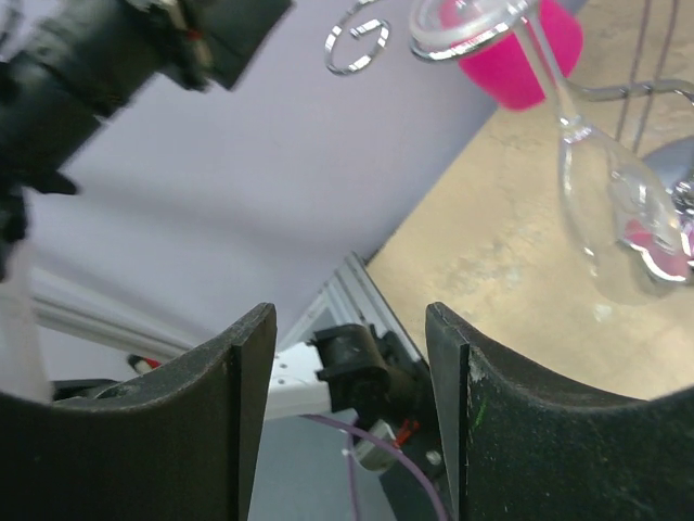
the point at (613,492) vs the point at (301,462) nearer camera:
the point at (613,492)
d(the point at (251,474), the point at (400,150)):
62.1 cm
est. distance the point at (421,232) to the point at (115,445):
61.9 cm
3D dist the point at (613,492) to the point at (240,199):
65.0 cm
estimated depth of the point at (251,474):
11.3 cm
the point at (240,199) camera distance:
65.2 cm
